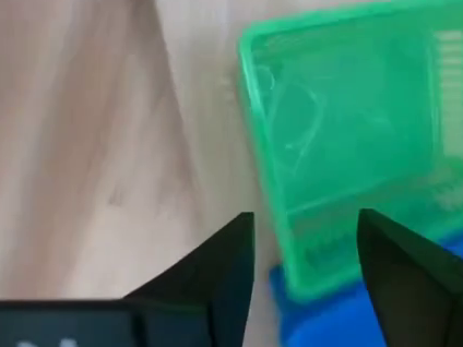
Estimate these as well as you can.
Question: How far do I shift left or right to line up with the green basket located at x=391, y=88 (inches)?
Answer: Just about 2.7 in right.

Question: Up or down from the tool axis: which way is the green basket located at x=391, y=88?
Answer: You'd move up.

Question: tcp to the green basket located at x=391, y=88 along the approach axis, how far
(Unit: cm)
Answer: About 14.4 cm, forward only.

